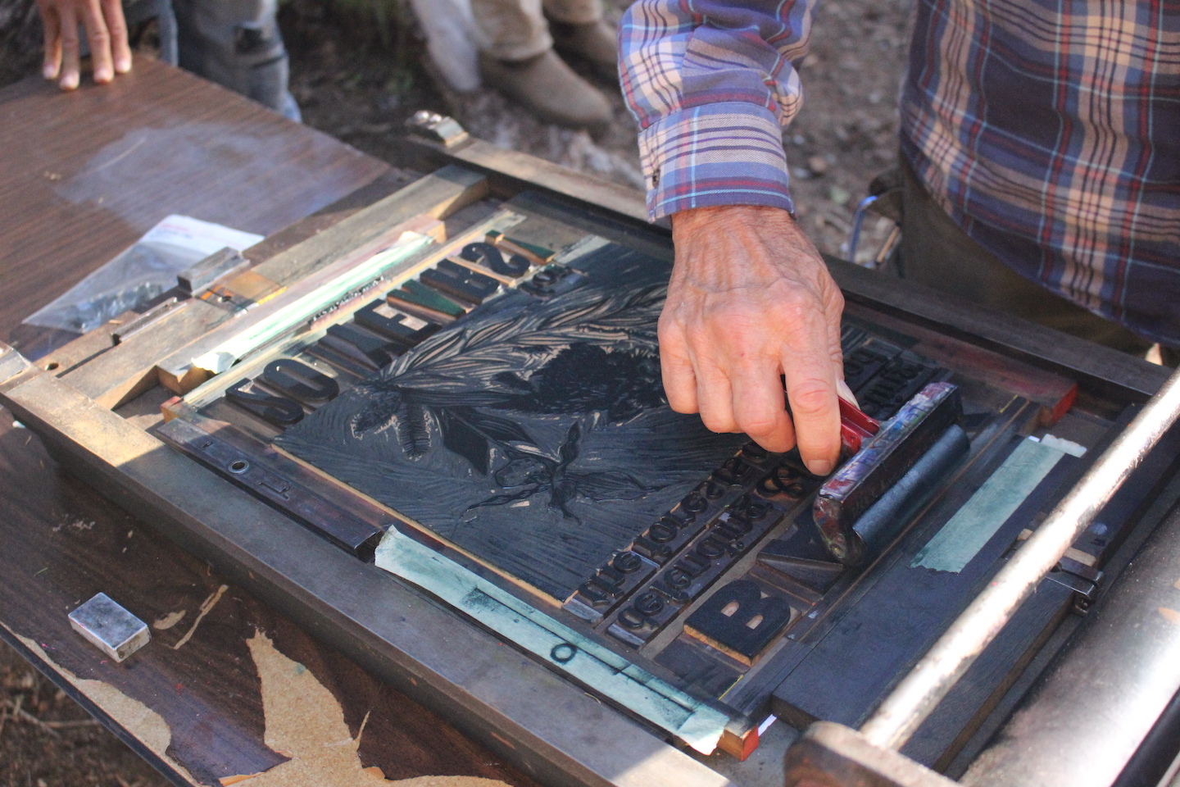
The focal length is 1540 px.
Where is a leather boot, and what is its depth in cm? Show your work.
Position in the image: (549, 90)
Edges: (479, 58), (611, 118)
Apparent span = √((611 - 479)² + (118 - 58)²) = 145 px
Real span ≈ 20.5 cm
Depth = focal length × real span / apparent span = 1540 × 20.5 / 145 = 217.7 cm
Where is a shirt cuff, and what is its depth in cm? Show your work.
Position in the image: (714, 160)
Edges: (641, 163), (785, 155)
Apparent span = √((785 - 641)² + (163 - 155)²) = 144 px
Real span ≈ 9.4 cm
Depth = focal length × real span / apparent span = 1540 × 9.4 / 144 = 100.5 cm
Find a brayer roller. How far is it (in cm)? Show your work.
Position in the image: (889, 472)
Edges: (828, 548), (957, 387)
Apparent span = √((957 - 828)² + (548 - 387)²) = 206 px
Real span ≈ 11.6 cm
Depth = focal length × real span / apparent span = 1540 × 11.6 / 206 = 86.7 cm
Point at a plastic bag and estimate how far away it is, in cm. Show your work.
Position in the image: (139, 274)
Edges: (24, 324), (252, 234)
Apparent span = √((252 - 24)² + (324 - 234)²) = 245 px
Real span ≈ 19.1 cm
Depth = focal length × real span / apparent span = 1540 × 19.1 / 245 = 120.1 cm
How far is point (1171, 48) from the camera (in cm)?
95.3
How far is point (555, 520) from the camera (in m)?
0.893
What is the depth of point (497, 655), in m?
0.823
